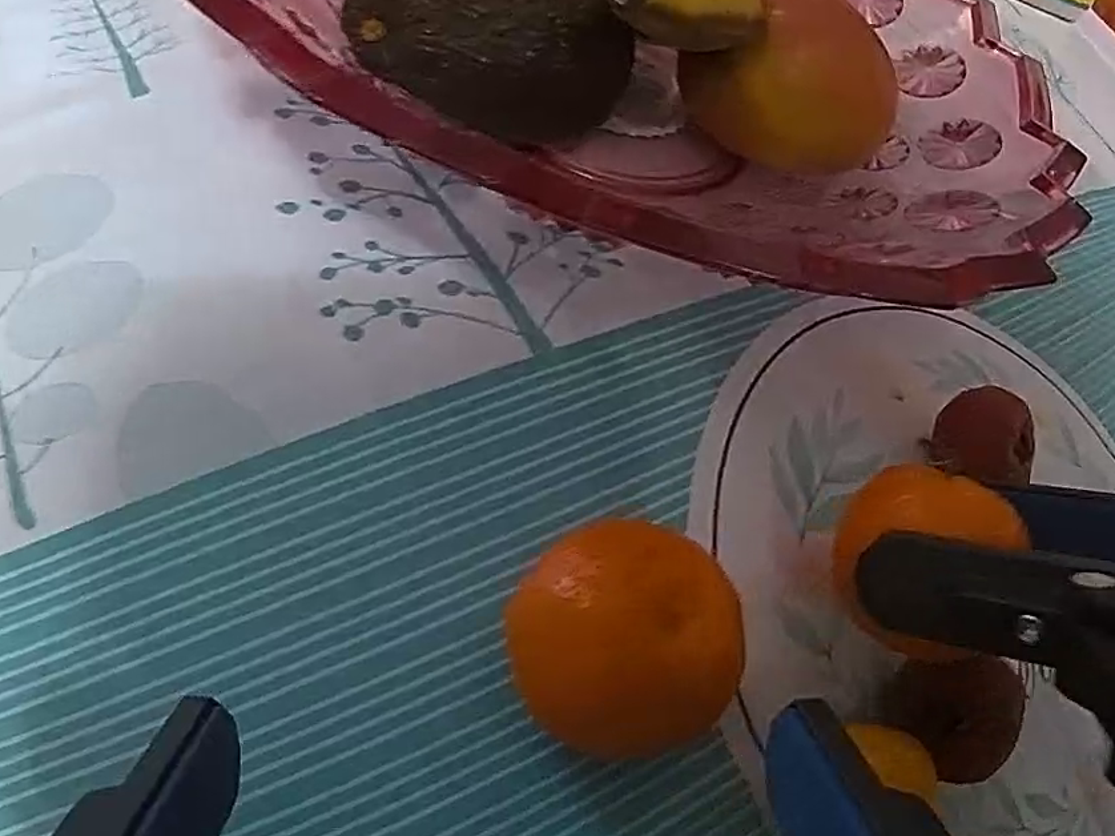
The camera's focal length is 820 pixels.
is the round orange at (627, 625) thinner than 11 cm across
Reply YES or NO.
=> YES
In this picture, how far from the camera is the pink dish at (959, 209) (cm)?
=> 19.4
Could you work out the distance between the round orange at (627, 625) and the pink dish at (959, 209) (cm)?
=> 16.0
